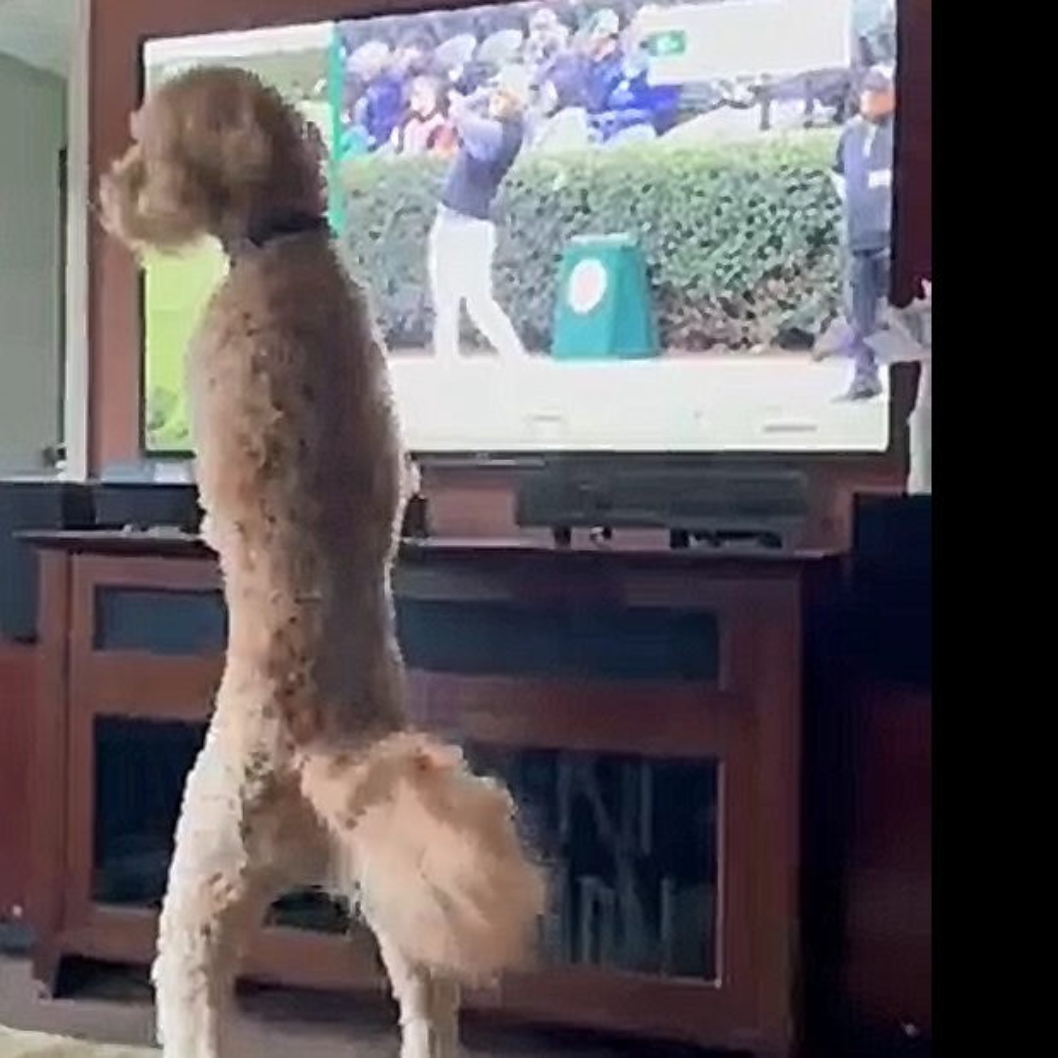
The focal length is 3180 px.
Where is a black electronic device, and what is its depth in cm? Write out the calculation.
Location: (664, 499)
Opposite edges: (515, 494), (809, 506)
Size in the image = sqrt((809 - 515)^2 + (506 - 494)^2) = 294 px
Real size ≈ 42.0 cm
Depth = focal length * real size / size in the image = 3180 * 42.0 / 294 = 454.3 cm
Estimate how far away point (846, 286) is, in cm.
451.7
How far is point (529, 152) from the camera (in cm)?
469.7
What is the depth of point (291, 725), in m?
3.950
